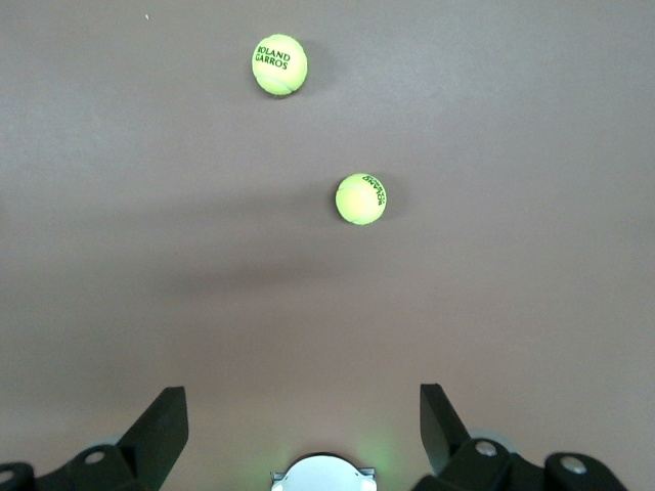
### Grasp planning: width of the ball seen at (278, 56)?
I'd say 0.065 meters.

